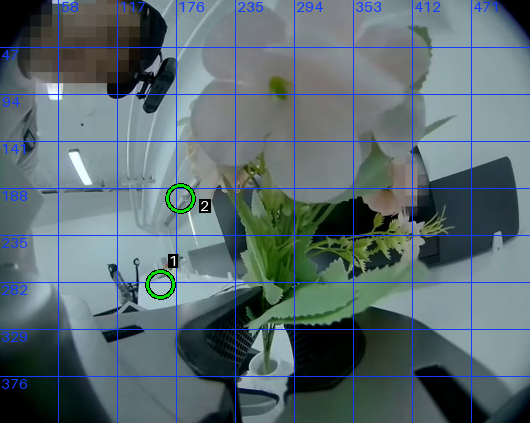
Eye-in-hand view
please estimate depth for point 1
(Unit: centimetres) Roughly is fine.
112 centimeters

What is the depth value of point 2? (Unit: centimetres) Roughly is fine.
187 centimeters

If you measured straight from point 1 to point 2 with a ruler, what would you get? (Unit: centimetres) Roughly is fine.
120 centimeters

